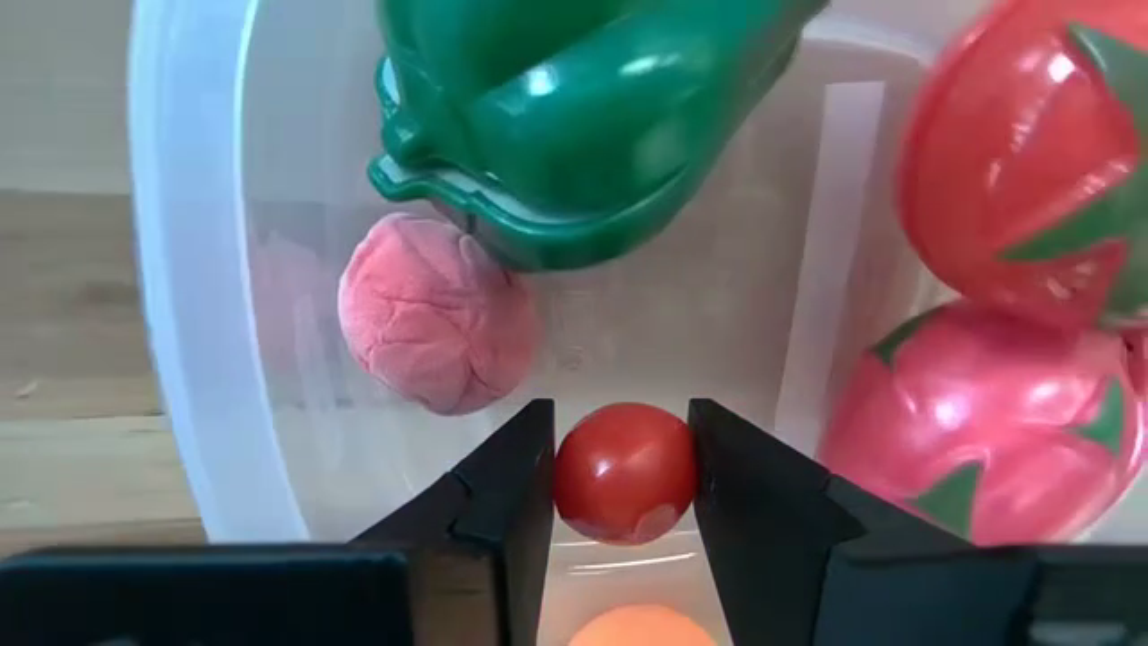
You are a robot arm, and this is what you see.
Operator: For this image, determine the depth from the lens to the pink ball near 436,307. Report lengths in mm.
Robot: 75 millimetres.
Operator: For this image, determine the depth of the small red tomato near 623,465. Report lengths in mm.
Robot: 86 millimetres.
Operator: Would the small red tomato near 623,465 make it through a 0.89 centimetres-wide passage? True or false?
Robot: False.
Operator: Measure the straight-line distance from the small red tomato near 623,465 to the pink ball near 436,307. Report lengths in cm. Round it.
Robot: 4 centimetres.
